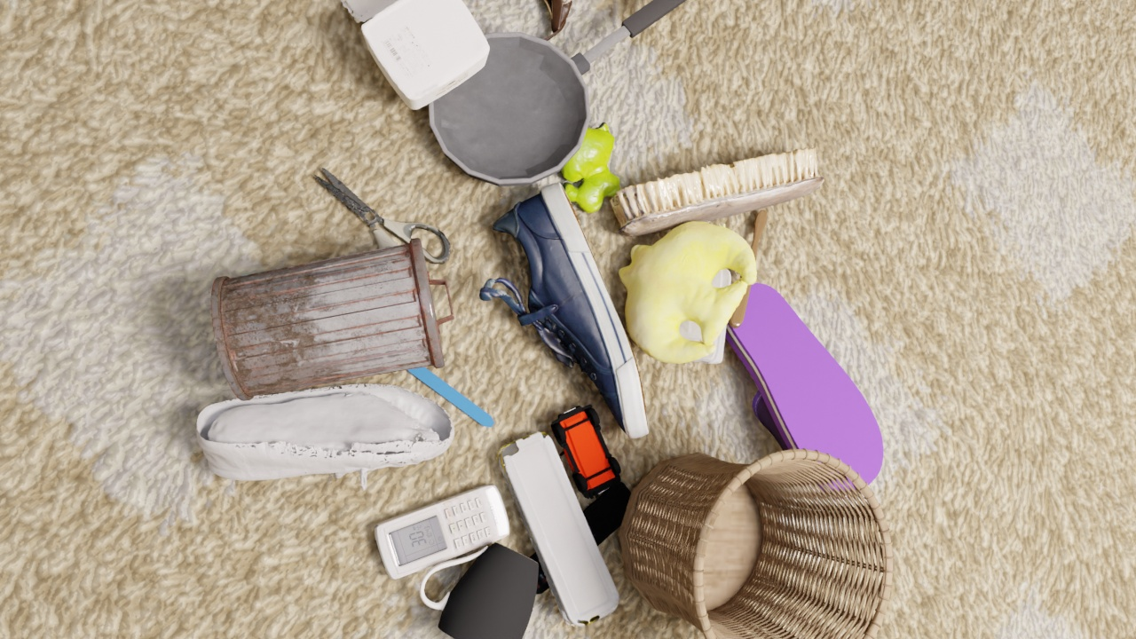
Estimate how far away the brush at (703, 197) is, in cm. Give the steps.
Edges: (614, 215), (818, 168)
Physical span parallel to the image plane ≈ 24.6 cm
Span in the image = √((818 − 614)² + (215 − 168)²) = 209 px
Focal length ≈ 810 px
Distance from the camera = focal length × physical span / span in the image = 810 × 24.6 / 209 = 95.3 cm
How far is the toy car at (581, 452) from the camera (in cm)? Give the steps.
Edges: (568, 410), (604, 491)
Physical span parallel to the image plane ≈ 9.9 cm
Span in the image = √((604 − 568)² + (491 − 410)²) = 89 px
Distance from the camera = focal length × physical span / span in the image = 810 × 9.9 / 89 = 90.1 cm
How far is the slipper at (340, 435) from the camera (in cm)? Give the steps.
Edges: (197, 435), (452, 435)
Physical span parallel to the image plane ≈ 25.7 cm
Span in the image = 452 − 197 = 255 px
Distance from the camera = focal length × physical span / span in the image = 810 × 25.7 / 255 = 81.6 cm
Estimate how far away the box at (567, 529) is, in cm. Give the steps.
Edges: (516, 439), (594, 620)
Physical span parallel to the image plane ≈ 21.2 cm
Span in the image = √((594 − 516)² + (620 − 439)²) = 197 px
Distance from the camera = focal length × physical span / span in the image = 810 × 21.2 / 197 = 87.2 cm
